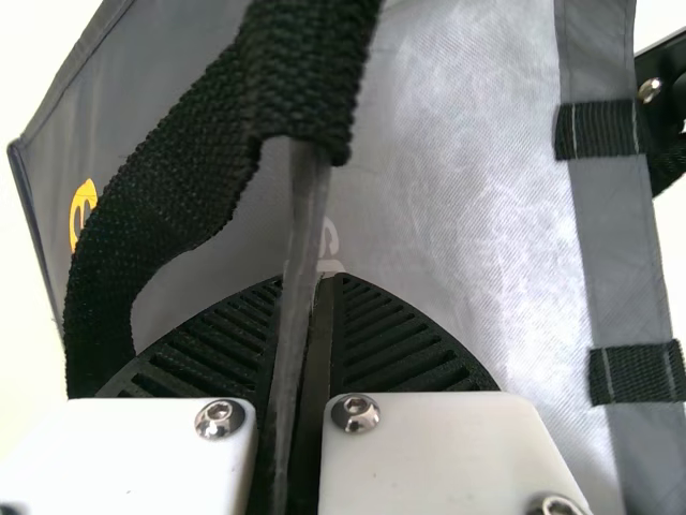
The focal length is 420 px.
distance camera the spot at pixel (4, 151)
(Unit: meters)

0.411 meters

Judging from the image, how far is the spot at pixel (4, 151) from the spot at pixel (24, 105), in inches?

2.0 inches

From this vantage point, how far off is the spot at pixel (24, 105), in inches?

16.5 inches

